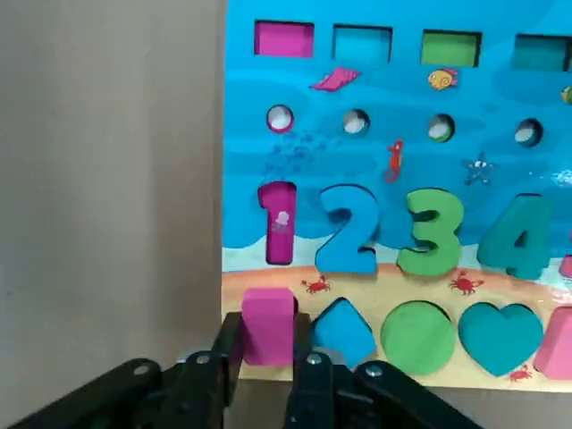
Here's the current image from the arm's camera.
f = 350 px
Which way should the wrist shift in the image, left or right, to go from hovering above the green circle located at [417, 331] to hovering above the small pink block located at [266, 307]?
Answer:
Left.
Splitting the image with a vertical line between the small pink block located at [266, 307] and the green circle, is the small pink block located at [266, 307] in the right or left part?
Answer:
Left.
